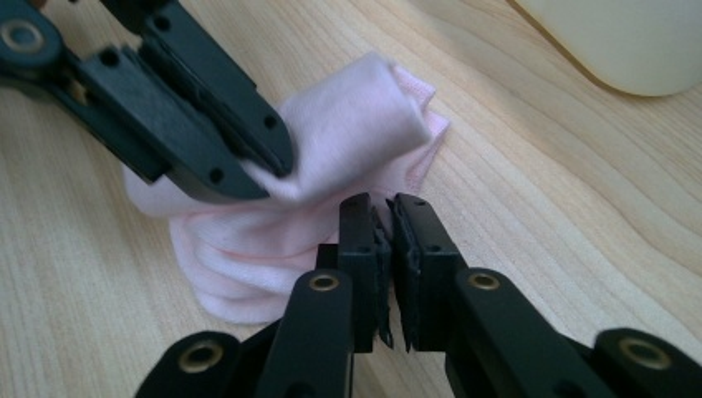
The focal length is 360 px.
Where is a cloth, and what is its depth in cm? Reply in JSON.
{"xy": [331, 131], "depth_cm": 8.0}
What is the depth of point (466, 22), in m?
0.16
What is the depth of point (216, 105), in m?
0.07
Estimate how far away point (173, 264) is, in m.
0.12
